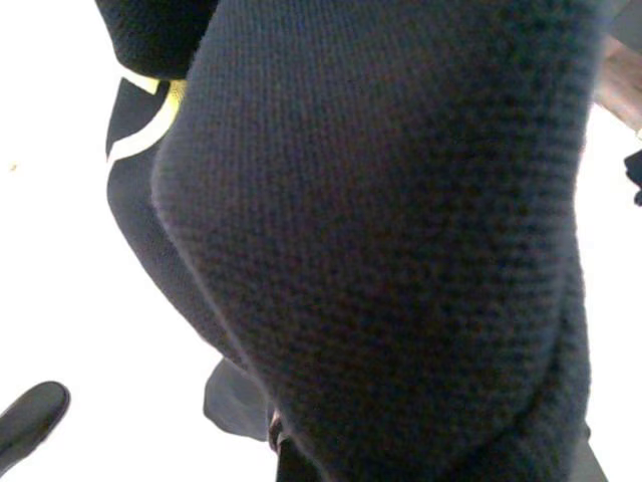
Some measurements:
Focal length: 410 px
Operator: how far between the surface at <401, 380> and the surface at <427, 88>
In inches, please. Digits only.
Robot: 1.7
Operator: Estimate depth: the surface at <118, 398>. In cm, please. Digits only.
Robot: 63.4
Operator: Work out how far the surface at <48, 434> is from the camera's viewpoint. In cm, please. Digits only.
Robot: 58.4
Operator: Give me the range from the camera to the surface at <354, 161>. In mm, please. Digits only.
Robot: 65
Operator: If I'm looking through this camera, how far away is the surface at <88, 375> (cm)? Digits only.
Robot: 63.8
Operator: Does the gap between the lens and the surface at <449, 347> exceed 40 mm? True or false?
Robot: true
